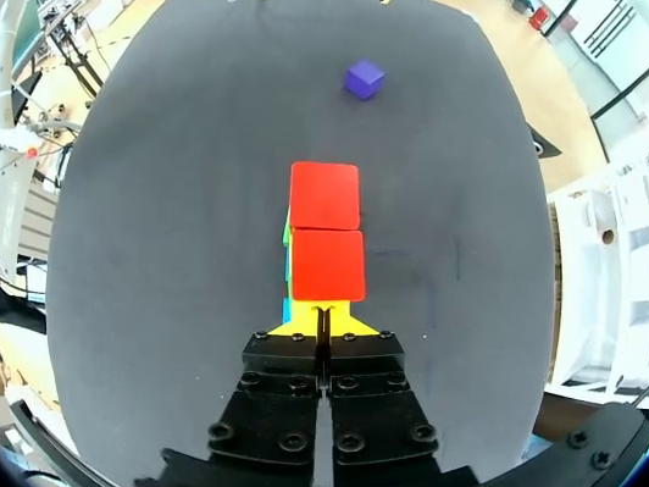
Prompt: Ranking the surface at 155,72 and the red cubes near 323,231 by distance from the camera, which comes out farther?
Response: the surface at 155,72

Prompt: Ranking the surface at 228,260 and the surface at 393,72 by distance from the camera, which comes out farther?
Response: the surface at 393,72

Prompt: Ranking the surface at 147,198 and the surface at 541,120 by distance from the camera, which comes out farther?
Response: the surface at 541,120

